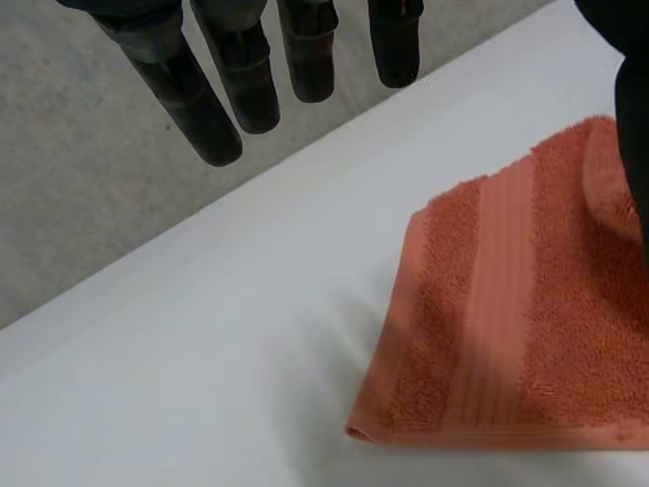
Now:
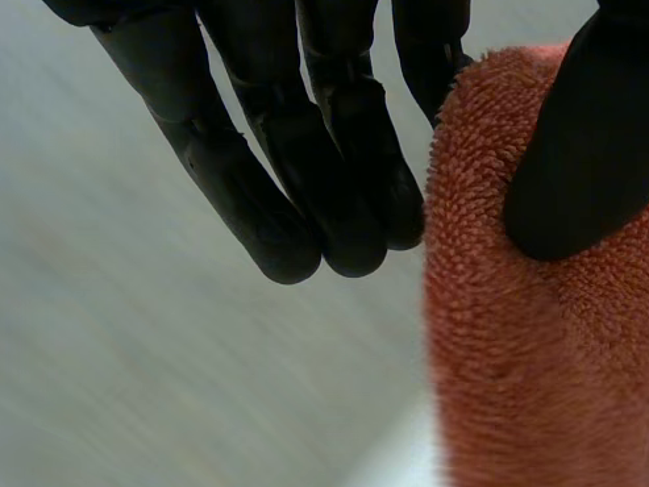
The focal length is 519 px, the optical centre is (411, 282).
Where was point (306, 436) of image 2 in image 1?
[150, 123]
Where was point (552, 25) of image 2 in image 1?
out of view
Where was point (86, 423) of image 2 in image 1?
out of view
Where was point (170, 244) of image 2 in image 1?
out of view
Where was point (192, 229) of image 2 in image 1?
out of view
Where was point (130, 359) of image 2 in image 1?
out of view
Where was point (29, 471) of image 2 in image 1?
out of view
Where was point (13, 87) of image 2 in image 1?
out of view
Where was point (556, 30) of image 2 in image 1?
out of view
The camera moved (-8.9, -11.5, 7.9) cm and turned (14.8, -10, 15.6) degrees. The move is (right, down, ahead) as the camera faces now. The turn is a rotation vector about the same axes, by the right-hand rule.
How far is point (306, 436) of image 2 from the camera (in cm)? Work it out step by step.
In image 1: (150, 123)
Lens distortion: small
With the camera's turn undone = (150, 123) rotated by (-14.8, 10, -15.6) degrees = (248, 323)
Parallax in y = 323 - 436 = -113 px
Pixels from centre = 323 - 282 = 41 px
Depth = (focal length * move down - pixels from centre * move ahead) / parallax = (519 * (-11.5) - 41 * 7.9) / (-113) = (-5968.5 - 323.9) / (-113) = -6292.4 / (-113) = 55.7 cm
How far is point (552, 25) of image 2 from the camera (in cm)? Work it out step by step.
In image 1: out of view, so can't triangulate
Depth by eye ~ 64.4 cm
